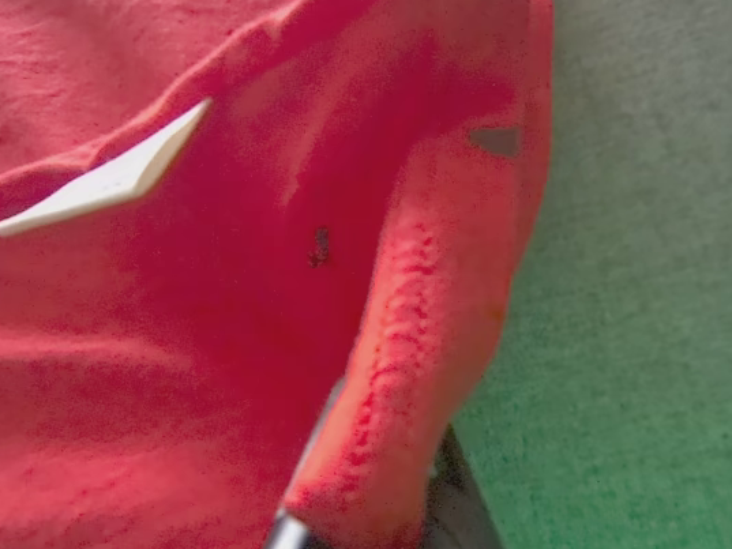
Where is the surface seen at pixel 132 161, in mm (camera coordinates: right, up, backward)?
(-43, 20, -126)

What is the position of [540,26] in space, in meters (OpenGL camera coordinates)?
(0.031, 0.043, -0.121)

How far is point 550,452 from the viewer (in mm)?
105

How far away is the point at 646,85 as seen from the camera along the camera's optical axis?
116 millimetres

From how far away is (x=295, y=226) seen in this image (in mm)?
118

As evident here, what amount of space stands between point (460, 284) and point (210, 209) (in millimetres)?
55

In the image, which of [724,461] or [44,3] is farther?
[44,3]

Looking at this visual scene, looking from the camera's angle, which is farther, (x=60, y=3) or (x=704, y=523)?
(x=60, y=3)

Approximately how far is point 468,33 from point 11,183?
9.9cm

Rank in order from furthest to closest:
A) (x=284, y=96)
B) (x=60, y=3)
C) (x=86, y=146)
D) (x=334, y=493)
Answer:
(x=60, y=3), (x=86, y=146), (x=284, y=96), (x=334, y=493)

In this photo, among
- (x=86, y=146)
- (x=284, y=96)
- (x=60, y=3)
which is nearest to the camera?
(x=284, y=96)

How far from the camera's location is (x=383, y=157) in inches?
4.37

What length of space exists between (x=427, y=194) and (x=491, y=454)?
0.143ft

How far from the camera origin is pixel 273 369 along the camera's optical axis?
0.120m

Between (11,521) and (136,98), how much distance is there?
0.091 metres

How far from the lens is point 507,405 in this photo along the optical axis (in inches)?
4.28

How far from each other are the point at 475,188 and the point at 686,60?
46 mm

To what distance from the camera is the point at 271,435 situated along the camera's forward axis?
4.55 inches

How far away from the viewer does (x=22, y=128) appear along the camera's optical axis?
15.9 centimetres

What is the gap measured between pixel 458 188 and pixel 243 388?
0.053 meters

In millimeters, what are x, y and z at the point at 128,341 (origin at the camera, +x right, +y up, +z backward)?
(-46, -13, -131)

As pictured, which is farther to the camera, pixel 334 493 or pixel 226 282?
pixel 226 282

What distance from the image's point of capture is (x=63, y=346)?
133 mm
